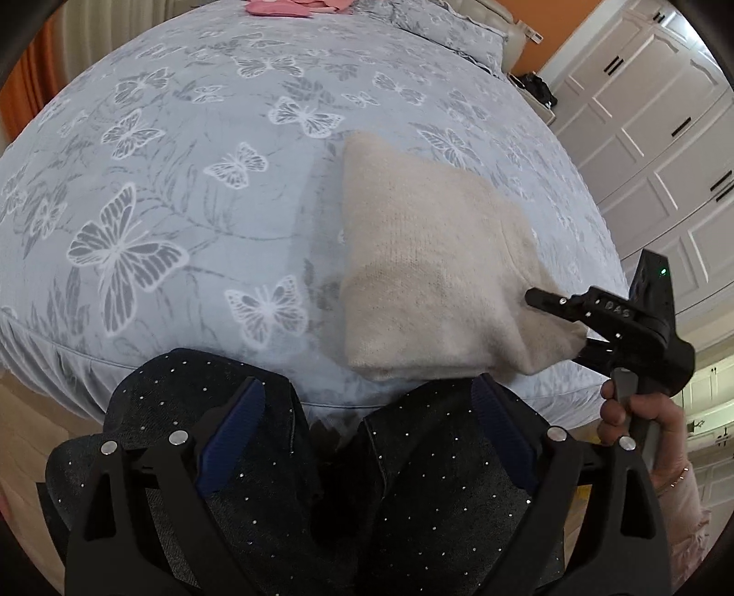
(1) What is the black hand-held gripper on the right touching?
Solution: a cream knitted garment
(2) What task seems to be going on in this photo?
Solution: Someone is using grippers to fold a piece of clothing on a bed.
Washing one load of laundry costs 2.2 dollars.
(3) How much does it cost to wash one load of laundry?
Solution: 2.2 dollars
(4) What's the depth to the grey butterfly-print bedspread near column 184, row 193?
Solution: 240 mm.
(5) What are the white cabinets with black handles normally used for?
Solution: storing things
